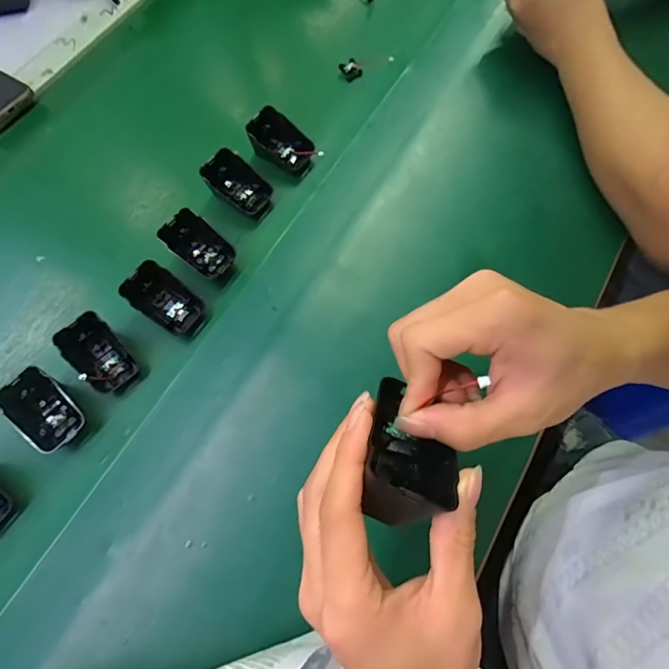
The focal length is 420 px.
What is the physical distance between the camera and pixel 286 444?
0.36 metres

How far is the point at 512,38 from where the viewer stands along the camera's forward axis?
49.0 centimetres

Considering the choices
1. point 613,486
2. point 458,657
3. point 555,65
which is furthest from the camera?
point 555,65

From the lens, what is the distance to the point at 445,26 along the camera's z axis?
1.696 ft

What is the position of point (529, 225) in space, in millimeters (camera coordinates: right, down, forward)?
(199, -111, 427)

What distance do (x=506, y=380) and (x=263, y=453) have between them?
22.7cm

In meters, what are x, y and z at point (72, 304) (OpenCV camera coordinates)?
(-0.263, -0.030, 0.420)

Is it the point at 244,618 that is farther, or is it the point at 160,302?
the point at 160,302

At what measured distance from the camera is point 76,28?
0.57m

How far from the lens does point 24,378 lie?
355mm

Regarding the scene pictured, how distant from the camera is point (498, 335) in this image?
18.2cm

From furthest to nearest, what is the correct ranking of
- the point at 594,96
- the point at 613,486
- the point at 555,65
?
the point at 555,65, the point at 594,96, the point at 613,486

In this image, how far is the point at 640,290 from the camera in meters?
0.48

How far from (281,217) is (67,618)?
39.2 cm

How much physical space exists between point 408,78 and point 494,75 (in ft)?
0.34

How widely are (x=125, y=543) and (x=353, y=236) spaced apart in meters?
0.33

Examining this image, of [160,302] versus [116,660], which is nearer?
[116,660]

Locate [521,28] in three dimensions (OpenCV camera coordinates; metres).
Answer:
(0.210, -0.344, 0.469)

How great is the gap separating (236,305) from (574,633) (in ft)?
1.23

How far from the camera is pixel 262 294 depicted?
404 millimetres

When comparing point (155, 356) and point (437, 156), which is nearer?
point (155, 356)

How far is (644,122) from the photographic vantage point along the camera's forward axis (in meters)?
0.37

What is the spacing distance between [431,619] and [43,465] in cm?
36.4
